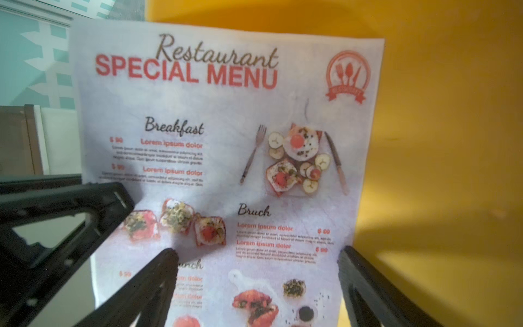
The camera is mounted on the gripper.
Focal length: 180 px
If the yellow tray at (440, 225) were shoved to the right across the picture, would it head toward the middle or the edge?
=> the edge
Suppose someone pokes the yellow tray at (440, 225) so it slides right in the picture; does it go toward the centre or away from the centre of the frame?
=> away from the centre
